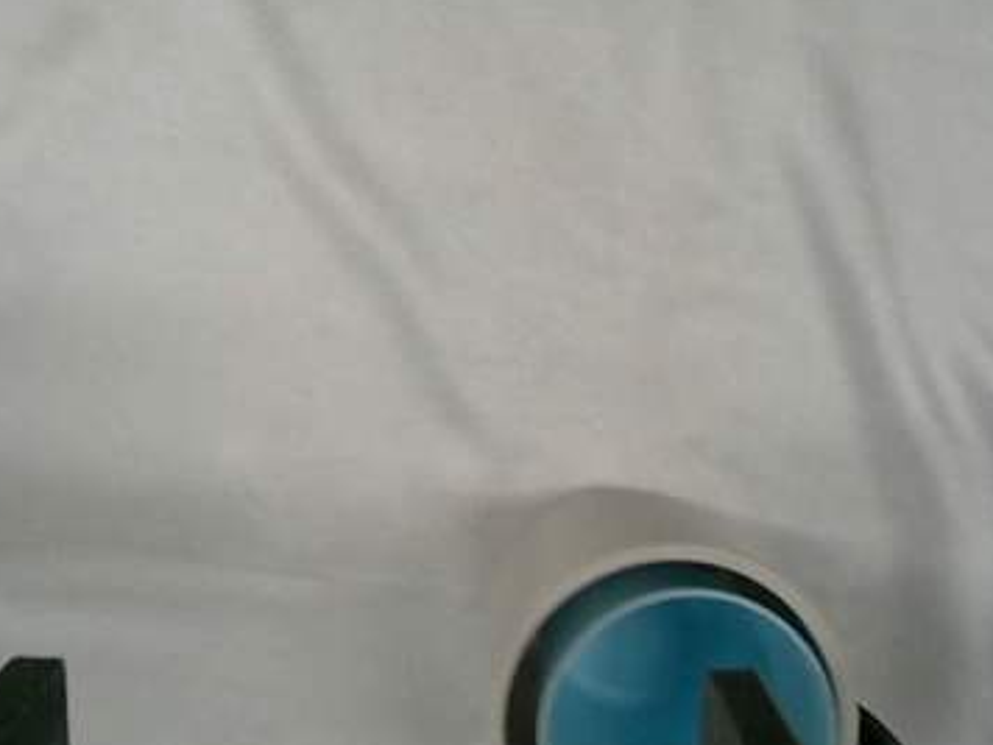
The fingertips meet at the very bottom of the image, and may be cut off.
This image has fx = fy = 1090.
Along the approach vector, what's the offset from the TCP to the cloth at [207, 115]? (Unit: inches) -> 7.6
sideways + vertical offset from gripper axis to the cloth
(Unit: inches) Positive means right and down. -> (-2.7, -4.2)
